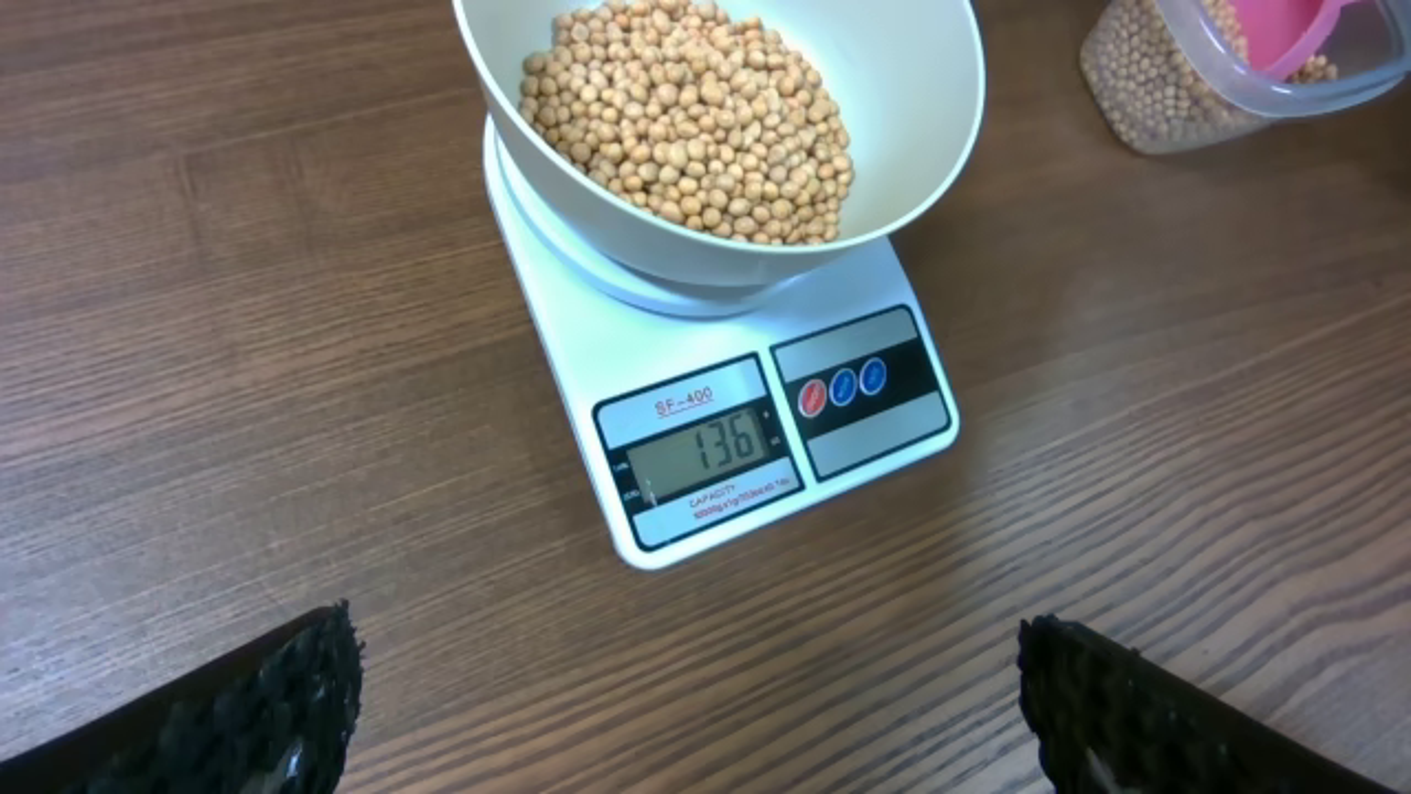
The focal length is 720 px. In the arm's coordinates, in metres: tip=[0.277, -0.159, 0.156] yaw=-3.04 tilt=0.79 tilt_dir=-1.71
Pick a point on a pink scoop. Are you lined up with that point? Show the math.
Pink scoop: at (1275, 54)
Spot straight below the gripper: (591, 635)
Gap right in the image ~ 0.296 m
Gap up in the image ~ 0.260 m
Image right, in the arm's axes = (cos(yaw), sin(yaw)) = (cos(-3.04), sin(-3.04)) = (-0.995, -0.101)
Image up, in the arm's axes = (-sin(yaw), cos(yaw)) = (0.101, -0.995)
Move = gap right * image right + gap up * image up = 0.296 * (-0.995, -0.101) + 0.260 * (0.101, -0.995) = (-0.268, -0.289) m
Target = tip + move = (0.277, -0.159) + (-0.268, -0.289) = (0.009, -0.448) m
Distance to move = sqrt((-0.268)**2 + (-0.289)**2) = 0.394 m
Lined up (within 0.02 m)? 0.394 >= 0.02, so no
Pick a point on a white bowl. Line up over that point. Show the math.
White bowl: at (894, 54)
Spot straight below the gripper: (591, 635)
Gap right in the image ~ 0.092 m
Gap up in the image ~ 0.206 m
Image right, in the arm's axes = (cos(yaw), sin(yaw)) = (cos(-3.04), sin(-3.04)) = (-0.995, -0.101)
Image up, in the arm's axes = (-sin(yaw), cos(yaw)) = (0.101, -0.995)
Move = gap right * image right + gap up * image up = 0.092 * (-0.995, -0.101) + 0.206 * (0.101, -0.995) = (-0.071, -0.214) m
Target = tip + move = (0.277, -0.159) + (-0.071, -0.214) = (0.206, -0.373) m
Distance to move = sqrt((-0.071)**2 + (-0.214)**2) = 0.225 m
Lined up before moving (within 0.02 m)? 0.225 >= 0.02, so no
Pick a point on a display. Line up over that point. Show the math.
Display: at (717, 444)
Spot straight below the gripper: (591, 635)
Gap right in the image ~ 0.040 m
Gap up in the image ~ 0.067 m
Image right, in the arm's axes = (cos(yaw), sin(yaw)) = (cos(-3.04), sin(-3.04)) = (-0.995, -0.101)
Image up, in the arm's axes = (-sin(yaw), cos(yaw)) = (0.101, -0.995)
Move = gap right * image right + gap up * image up = 0.040 * (-0.995, -0.101) + 0.067 * (0.101, -0.995) = (-0.033, -0.071) m
Target = tip + move = (0.277, -0.159) + (-0.033, -0.071) = (0.244, -0.230) m
Distance to move = sqrt((-0.033)**2 + (-0.071)**2) = 0.078 m
Lined up before moving (within 0.02 m)? 0.078 >= 0.02, so no
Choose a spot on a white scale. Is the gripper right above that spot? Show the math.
White scale: at (757, 398)
Spot straight below the gripper: (591, 635)
Gap right in the image ~ 0.055 m
Gap up in the image ~ 0.086 m
Image right, in the arm's axes = (cos(yaw), sin(yaw)) = (cos(-3.04), sin(-3.04)) = (-0.995, -0.101)
Image up, in the arm's axes = (-sin(yaw), cos(yaw)) = (0.101, -0.995)
Move = gap right * image right + gap up * image up = 0.055 * (-0.995, -0.101) + 0.086 * (0.101, -0.995) = (-0.046, -0.091) m
Target = tip + move = (0.277, -0.159) + (-0.046, -0.091) = (0.231, -0.250) m
Distance to move = sqrt((-0.046)**2 + (-0.091)**2) = 0.102 m
Lined up (within 0.02 m)? 0.102 >= 0.02, so no
